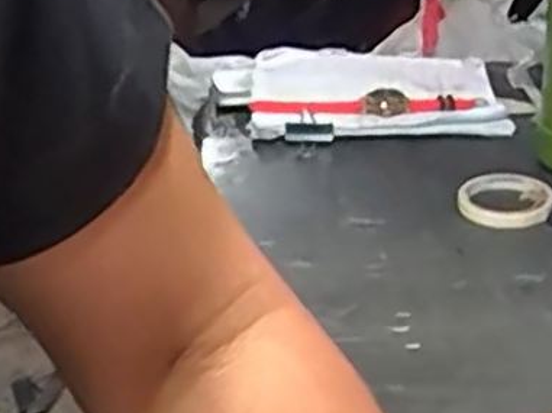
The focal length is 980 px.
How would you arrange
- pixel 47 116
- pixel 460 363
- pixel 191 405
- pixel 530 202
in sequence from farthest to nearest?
pixel 530 202 → pixel 460 363 → pixel 191 405 → pixel 47 116

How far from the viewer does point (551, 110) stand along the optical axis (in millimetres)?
959

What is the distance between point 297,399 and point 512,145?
0.733m

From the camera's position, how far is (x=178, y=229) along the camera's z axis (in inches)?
11.40

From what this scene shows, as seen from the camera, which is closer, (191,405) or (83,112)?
(83,112)

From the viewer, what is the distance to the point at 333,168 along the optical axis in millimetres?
1040

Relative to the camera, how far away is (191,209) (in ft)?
0.974

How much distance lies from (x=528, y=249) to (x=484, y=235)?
0.169ft

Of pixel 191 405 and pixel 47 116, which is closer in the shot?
pixel 47 116

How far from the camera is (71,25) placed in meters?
0.258

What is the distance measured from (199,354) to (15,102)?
100mm

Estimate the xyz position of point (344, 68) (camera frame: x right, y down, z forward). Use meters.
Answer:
(0.087, -0.174, 1.236)

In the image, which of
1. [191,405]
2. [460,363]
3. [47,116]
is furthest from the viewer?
[460,363]

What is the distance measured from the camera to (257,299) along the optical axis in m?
0.313

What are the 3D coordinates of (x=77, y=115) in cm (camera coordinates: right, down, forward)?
(-5.1, -2.4, 26.1)

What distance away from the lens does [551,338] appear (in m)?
0.705

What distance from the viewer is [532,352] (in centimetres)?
68.0

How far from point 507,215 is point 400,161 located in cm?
16.3

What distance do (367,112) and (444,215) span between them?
249 millimetres

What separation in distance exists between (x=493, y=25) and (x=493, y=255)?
896 millimetres

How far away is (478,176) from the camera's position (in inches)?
36.64

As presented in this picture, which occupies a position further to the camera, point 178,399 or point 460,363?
point 460,363

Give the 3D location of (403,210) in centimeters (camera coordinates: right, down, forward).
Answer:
(12.0, 0.4, 90.9)
